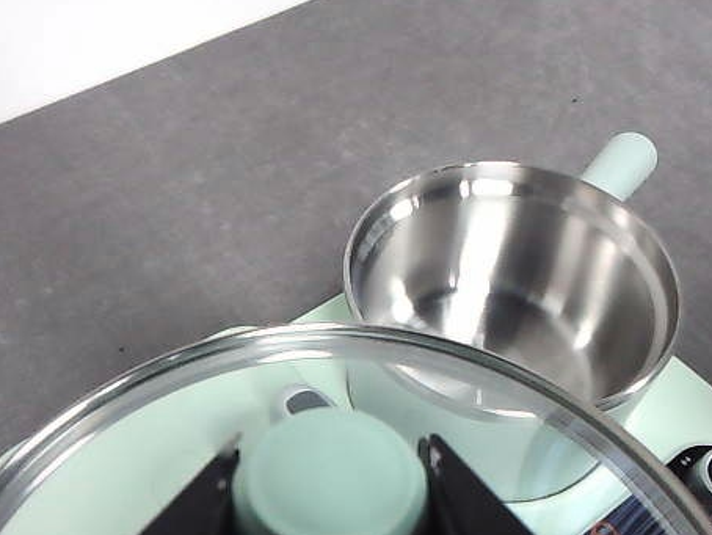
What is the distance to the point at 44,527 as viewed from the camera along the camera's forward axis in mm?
139

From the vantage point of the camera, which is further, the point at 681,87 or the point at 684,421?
the point at 681,87

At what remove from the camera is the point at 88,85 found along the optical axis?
666 mm

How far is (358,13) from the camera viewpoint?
0.748m

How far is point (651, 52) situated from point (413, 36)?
227 millimetres

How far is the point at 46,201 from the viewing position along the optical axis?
1.867 ft

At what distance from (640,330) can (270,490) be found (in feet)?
0.951

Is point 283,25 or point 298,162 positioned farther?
point 283,25

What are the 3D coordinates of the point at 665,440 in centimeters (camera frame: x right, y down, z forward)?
(16.2, 9.1, 37.7)

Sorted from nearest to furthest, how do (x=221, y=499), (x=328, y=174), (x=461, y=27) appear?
1. (x=221, y=499)
2. (x=328, y=174)
3. (x=461, y=27)

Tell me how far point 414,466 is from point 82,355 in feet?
1.377

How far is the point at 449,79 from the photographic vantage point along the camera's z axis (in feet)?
2.219

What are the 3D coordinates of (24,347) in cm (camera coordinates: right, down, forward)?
(-22.6, 5.5, 47.8)

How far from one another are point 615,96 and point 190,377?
1.941ft

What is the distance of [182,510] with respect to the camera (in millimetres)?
93

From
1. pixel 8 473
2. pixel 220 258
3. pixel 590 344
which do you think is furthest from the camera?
pixel 220 258

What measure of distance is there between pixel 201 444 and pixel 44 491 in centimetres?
3.3

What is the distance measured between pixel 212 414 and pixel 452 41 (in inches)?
24.51

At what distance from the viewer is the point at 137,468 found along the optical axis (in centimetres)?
14.9

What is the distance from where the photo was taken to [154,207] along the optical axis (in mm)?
566

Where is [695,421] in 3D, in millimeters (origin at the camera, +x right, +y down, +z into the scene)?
(180, 82, 385)

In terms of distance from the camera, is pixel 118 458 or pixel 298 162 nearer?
pixel 118 458

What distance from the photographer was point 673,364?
408 millimetres
